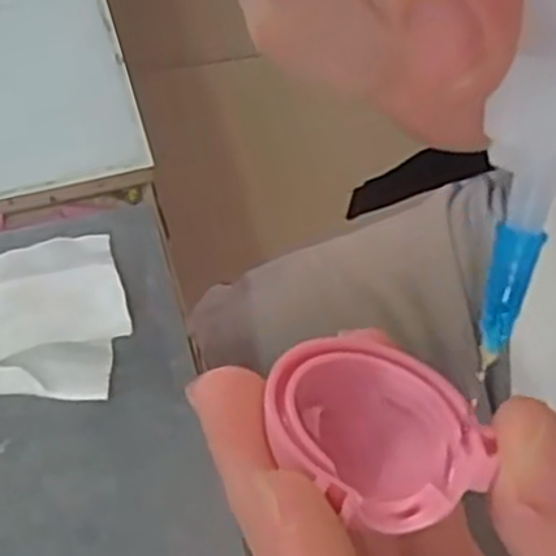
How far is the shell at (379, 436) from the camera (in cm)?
12.0
